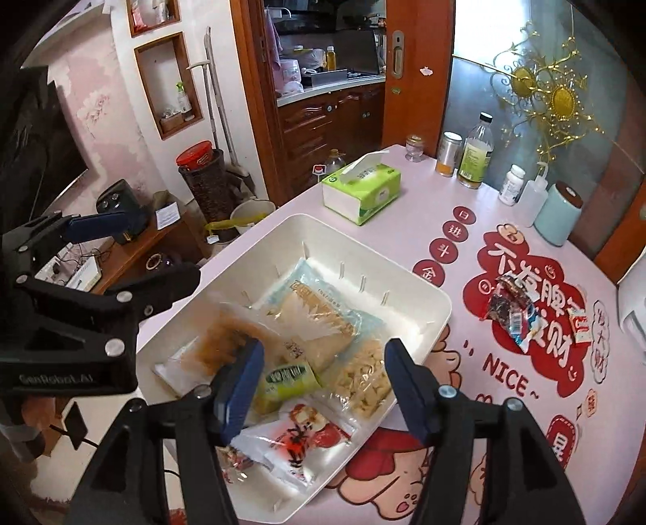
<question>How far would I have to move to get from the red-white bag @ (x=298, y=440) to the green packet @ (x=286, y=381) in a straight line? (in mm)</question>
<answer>63</answer>
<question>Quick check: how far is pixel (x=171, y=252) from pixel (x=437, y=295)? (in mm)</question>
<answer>1180</answer>
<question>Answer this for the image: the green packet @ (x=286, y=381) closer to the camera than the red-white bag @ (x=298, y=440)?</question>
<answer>No</answer>
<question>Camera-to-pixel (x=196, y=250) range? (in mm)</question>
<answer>1272</answer>
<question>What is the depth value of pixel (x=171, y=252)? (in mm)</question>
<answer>1040</answer>
